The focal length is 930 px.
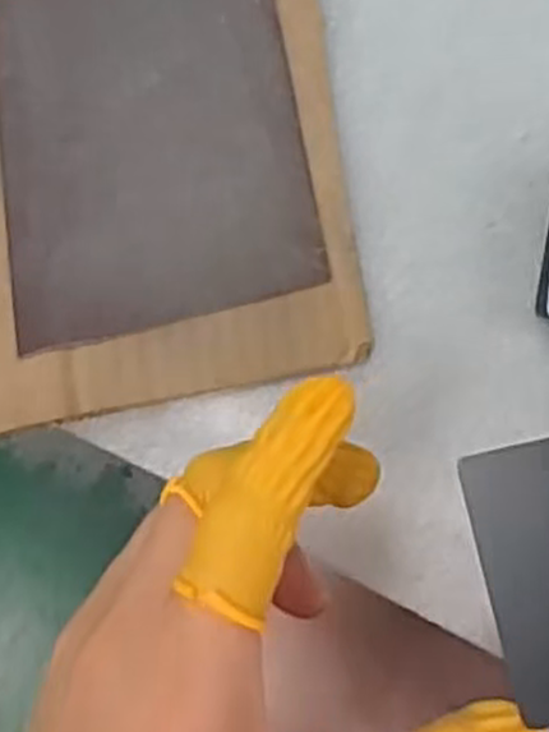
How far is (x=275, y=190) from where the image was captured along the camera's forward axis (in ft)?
0.969

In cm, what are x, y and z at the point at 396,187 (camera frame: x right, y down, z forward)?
(4.0, -5.9, 30.1)

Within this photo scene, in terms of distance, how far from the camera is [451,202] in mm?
301

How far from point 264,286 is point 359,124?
6.5 cm

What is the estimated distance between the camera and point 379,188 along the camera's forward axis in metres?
0.300

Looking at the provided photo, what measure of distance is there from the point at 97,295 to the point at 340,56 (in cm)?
11.5

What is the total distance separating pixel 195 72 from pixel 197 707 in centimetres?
19.5

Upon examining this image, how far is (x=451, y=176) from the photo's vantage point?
0.302m

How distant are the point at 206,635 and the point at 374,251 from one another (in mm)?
143

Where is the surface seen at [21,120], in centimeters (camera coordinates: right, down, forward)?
(-8.3, -8.0, 29.5)

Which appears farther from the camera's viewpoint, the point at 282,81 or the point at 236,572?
the point at 282,81

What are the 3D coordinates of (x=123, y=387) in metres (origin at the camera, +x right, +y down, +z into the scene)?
(-0.045, 0.005, 0.287)

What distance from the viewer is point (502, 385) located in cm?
29.2

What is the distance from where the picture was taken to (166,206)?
11.54 inches

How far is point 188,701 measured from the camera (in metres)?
0.190

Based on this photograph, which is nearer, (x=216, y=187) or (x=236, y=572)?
(x=236, y=572)

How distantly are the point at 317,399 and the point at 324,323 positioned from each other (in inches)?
3.27

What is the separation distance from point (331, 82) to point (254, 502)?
163mm

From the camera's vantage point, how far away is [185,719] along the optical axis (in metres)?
0.189

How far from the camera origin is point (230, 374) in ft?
0.956
